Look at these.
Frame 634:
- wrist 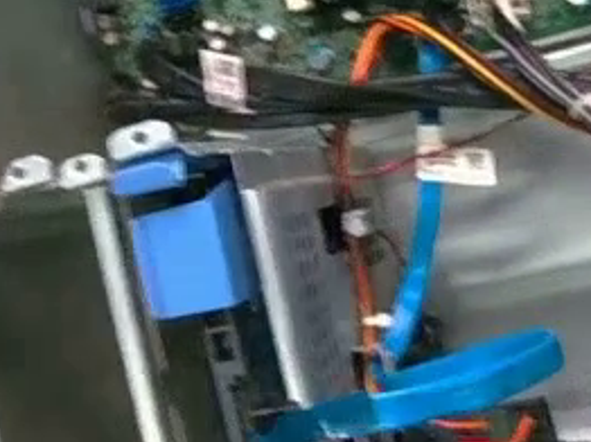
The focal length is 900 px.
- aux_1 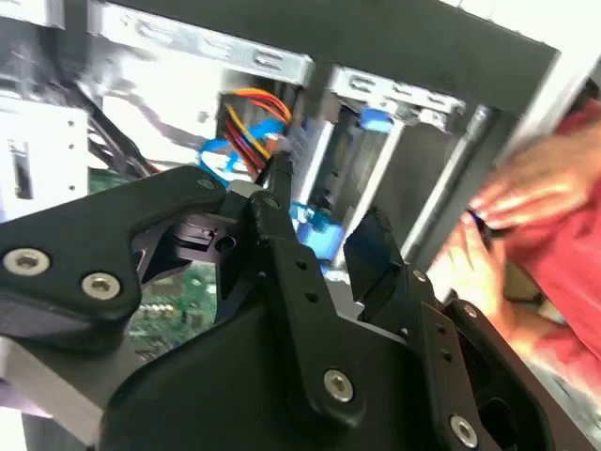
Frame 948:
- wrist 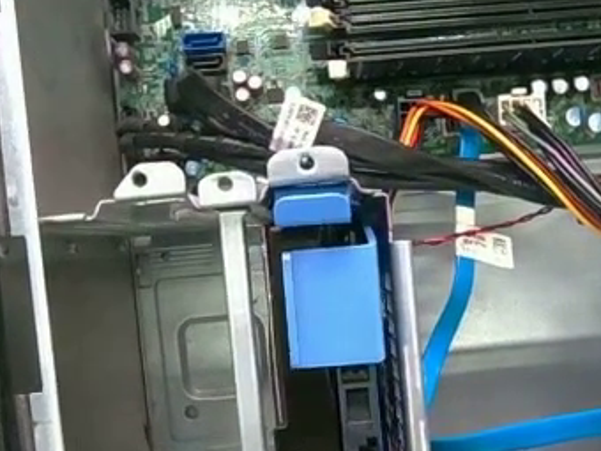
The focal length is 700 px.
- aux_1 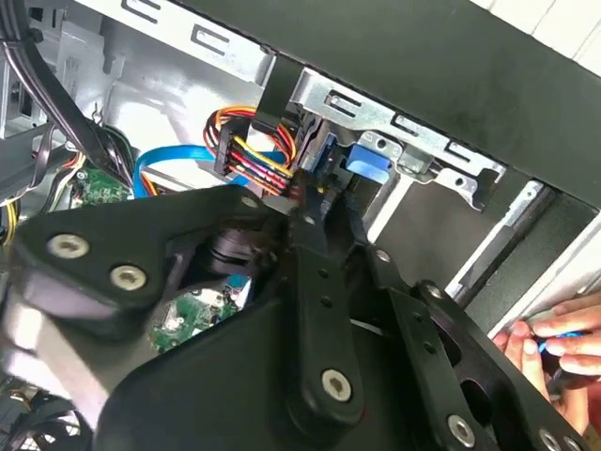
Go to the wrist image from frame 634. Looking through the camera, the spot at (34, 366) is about 0.286 m away.
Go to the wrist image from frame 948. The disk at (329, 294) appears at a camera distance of 0.153 m.
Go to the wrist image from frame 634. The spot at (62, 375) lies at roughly 0.300 m from the camera.
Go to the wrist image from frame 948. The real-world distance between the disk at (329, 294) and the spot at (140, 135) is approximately 0.131 m.
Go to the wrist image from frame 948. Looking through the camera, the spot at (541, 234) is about 0.308 m away.
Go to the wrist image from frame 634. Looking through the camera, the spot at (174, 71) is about 0.303 m away.
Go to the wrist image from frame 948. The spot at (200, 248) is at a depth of 0.308 m.
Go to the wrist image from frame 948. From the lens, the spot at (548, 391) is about 0.306 m away.
